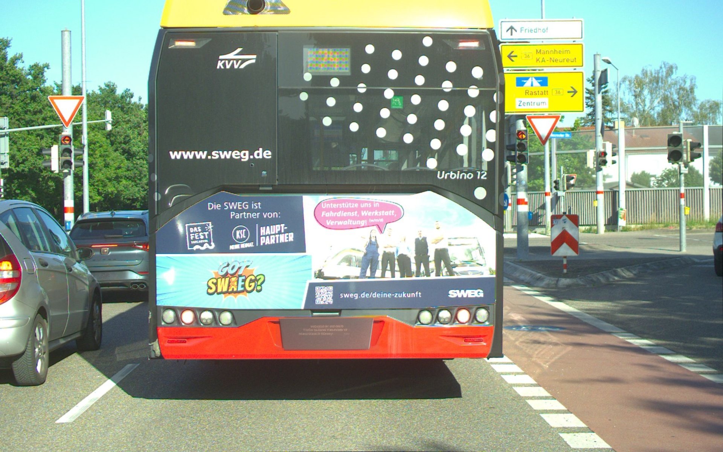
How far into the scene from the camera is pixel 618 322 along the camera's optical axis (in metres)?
16.6

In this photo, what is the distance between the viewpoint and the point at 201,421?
8842mm

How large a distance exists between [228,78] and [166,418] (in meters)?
2.42

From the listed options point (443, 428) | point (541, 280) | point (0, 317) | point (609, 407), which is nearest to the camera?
point (443, 428)

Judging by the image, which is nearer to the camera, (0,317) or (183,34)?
(183,34)

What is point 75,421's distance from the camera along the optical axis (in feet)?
29.4

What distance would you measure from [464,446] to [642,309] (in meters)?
10.7

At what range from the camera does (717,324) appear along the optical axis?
1629 centimetres

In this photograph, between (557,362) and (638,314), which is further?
(638,314)

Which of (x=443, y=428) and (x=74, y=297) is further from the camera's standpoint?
(x=74, y=297)

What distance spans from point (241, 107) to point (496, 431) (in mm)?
2826

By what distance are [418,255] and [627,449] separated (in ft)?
6.54

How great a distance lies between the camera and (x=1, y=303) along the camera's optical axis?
1041cm

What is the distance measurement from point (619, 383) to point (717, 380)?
928 millimetres

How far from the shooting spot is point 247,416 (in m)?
9.24

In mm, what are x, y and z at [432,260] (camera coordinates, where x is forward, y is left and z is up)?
(9088, -520, -276)

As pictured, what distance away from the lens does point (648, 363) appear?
12.3m

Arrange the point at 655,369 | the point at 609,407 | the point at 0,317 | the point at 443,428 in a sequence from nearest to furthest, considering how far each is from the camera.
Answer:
the point at 443,428, the point at 609,407, the point at 0,317, the point at 655,369

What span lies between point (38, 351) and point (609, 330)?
7.50m

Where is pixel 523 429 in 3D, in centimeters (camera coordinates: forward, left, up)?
(874, -111, -140)

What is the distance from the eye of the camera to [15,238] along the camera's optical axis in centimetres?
1067

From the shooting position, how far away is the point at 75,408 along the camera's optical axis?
9623 mm

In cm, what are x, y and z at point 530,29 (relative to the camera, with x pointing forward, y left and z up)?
(3084, -411, 456)
